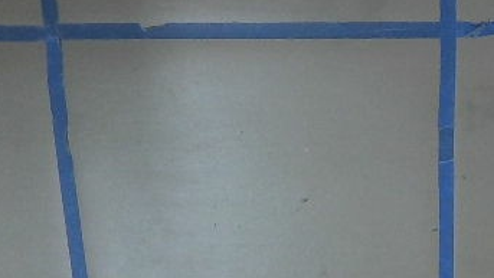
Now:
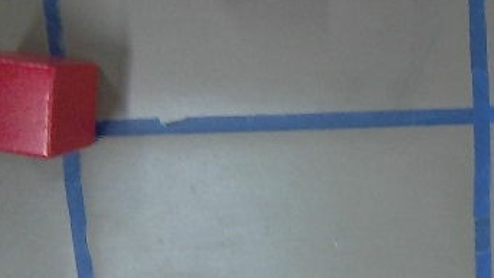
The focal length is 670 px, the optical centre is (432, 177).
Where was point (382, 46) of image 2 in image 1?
out of view
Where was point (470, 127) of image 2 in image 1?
[437, 40]
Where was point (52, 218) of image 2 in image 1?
[35, 116]
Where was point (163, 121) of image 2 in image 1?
[143, 26]
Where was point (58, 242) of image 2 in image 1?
[41, 140]
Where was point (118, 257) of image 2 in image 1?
[99, 156]
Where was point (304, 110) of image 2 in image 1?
[279, 18]
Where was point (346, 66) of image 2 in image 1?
out of view
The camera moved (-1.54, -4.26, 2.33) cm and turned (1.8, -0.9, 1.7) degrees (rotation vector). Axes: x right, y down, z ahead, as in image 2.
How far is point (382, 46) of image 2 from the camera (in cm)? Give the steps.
Match in image 1: out of view, so can't triangulate
Depth ≈ 38.7 cm
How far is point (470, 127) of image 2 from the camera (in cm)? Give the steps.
Match in image 1: (437, 40)
Lens distortion: small
Corrected for the turn = (437, 40) rotated by (-1.8, 0.9, -1.7) degrees = (444, 62)
Shift in y = 62 − 127 = -65 px
Pixels from centre = 62 − 177 = -115 px
Depth = (focal length × move down − pixels from centre × move ahead) / shift = (670 × (-4.26) − (-115) × 2.33) / (-65) = (-2854.2 − (-267.95)) / (-65) = -2586.25 / (-65) = 39.8 cm
